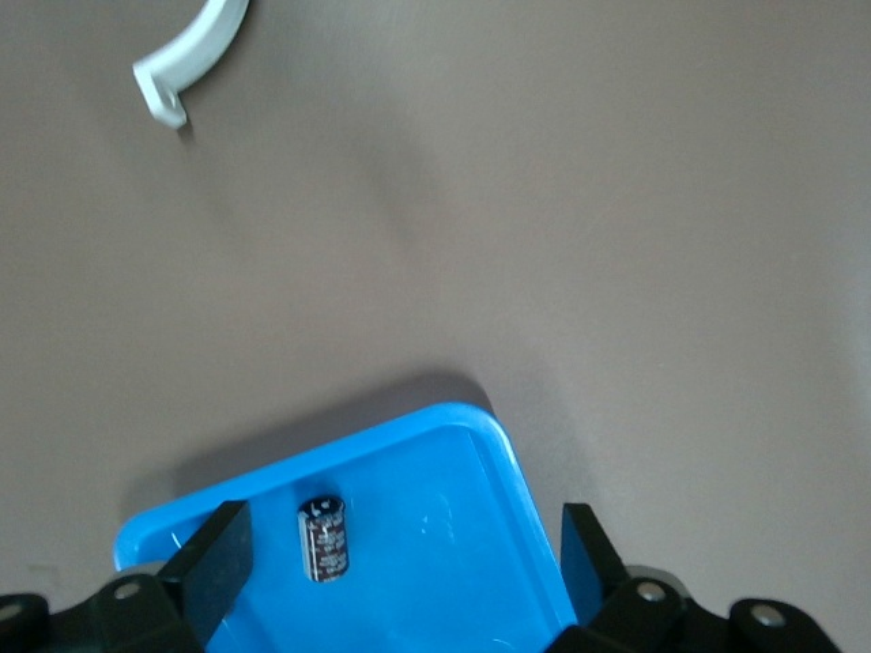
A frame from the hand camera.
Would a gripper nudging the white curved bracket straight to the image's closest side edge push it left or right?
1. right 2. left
2
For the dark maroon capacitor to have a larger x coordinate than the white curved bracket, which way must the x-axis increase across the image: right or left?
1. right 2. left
1
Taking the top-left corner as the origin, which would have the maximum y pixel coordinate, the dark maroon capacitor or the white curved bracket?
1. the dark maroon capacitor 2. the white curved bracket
1
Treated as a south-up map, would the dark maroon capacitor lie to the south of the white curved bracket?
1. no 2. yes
1
